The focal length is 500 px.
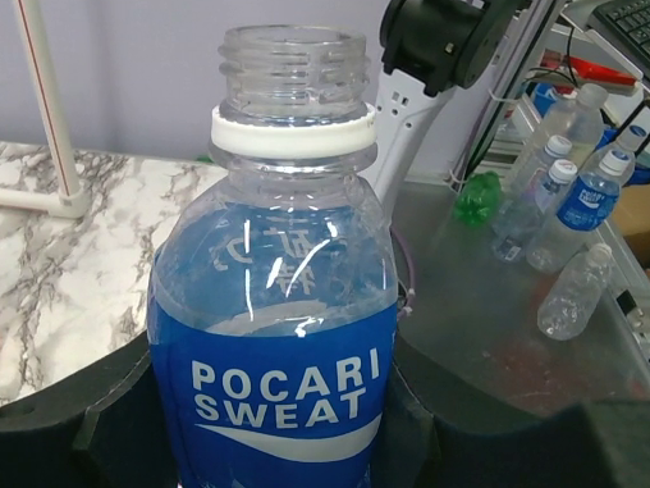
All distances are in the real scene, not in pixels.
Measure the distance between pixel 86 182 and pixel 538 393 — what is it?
717 mm

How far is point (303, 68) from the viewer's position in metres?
0.08

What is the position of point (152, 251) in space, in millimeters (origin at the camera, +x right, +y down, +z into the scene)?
(-243, 11, 695)

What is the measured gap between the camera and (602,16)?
1.925 ft

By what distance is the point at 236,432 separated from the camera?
9.2cm

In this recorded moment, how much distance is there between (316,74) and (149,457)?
77mm

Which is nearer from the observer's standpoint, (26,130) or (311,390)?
(311,390)

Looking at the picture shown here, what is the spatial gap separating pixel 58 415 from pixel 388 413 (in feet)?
0.18

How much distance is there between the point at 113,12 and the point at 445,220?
606 millimetres

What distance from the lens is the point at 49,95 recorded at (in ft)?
1.82

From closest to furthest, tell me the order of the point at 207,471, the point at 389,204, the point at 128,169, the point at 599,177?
the point at 207,471, the point at 389,204, the point at 599,177, the point at 128,169

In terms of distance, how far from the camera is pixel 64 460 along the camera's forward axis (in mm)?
60

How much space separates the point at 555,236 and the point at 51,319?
723 millimetres

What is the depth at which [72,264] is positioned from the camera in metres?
0.65

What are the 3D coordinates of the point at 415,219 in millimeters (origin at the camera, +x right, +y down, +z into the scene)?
(150, -41, 852)

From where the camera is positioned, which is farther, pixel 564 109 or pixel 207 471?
pixel 564 109

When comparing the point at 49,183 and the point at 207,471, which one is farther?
the point at 49,183

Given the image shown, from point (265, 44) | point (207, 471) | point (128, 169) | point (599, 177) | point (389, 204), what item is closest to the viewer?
point (265, 44)

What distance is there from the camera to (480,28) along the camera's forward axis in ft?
1.34

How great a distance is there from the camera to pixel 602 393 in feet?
2.27

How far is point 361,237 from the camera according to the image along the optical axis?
0.315 feet

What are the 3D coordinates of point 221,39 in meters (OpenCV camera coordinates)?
(-0.152, -0.302, 0.736)

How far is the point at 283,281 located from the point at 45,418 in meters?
0.04
